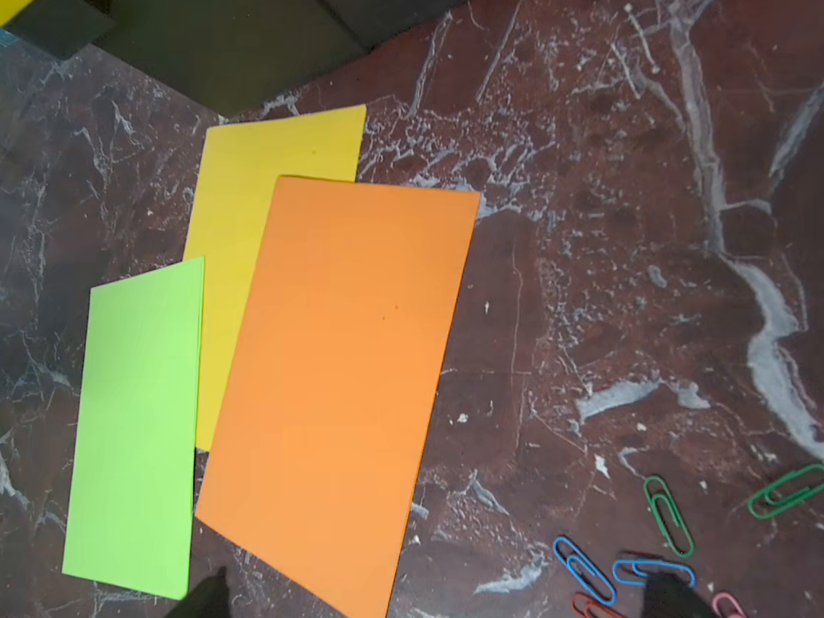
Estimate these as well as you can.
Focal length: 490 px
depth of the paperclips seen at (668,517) About 18.9 cm.
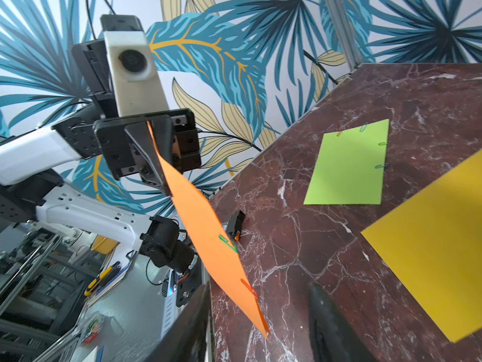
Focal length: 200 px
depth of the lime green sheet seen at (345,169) About 43.3 cm.
